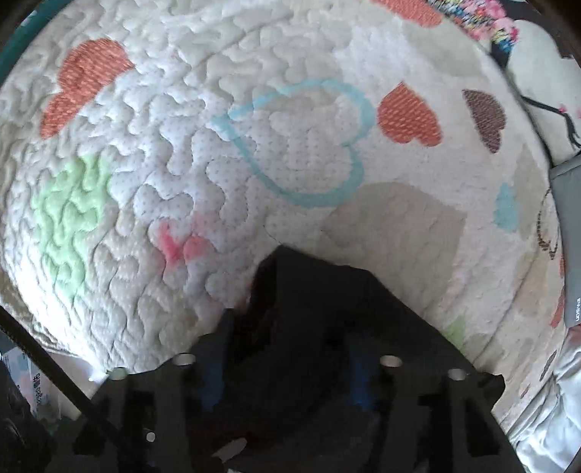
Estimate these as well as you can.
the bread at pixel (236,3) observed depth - Not in the image
